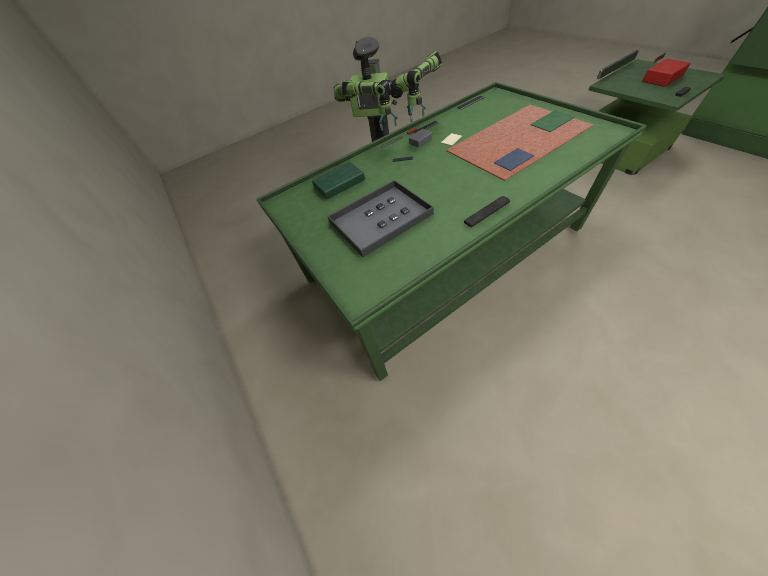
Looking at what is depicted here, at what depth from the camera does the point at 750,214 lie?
7.738ft

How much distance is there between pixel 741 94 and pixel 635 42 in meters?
2.929

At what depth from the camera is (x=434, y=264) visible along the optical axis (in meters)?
1.371

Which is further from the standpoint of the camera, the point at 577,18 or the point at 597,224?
the point at 577,18

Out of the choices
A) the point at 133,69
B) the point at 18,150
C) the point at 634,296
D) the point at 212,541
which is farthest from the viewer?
the point at 133,69

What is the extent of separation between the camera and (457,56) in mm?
5325

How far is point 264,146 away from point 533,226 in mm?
3902

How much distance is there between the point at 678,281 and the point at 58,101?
4.858 m

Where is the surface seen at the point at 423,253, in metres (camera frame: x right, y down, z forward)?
(0.198, -0.173, 1.421)

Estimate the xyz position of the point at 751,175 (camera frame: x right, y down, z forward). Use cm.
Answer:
(338.6, -103.6, 261.3)

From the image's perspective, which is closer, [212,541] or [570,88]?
[212,541]

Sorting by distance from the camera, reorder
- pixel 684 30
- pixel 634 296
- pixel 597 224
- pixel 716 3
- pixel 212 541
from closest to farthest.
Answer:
pixel 212 541 → pixel 634 296 → pixel 597 224 → pixel 716 3 → pixel 684 30

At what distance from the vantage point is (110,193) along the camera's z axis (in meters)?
2.011

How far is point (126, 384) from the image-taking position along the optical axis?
1.052m

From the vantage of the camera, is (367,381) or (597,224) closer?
(367,381)

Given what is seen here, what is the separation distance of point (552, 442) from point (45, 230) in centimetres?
262.7

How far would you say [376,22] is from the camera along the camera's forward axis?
449.5cm

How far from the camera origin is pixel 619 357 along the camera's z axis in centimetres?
183.2

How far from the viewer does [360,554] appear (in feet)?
4.719

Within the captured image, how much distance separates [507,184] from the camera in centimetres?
165.0

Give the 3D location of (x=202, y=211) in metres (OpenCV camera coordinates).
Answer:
(-2.181, -0.919, 3.407)

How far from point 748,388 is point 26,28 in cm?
611.1

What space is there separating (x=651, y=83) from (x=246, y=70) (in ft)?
15.346
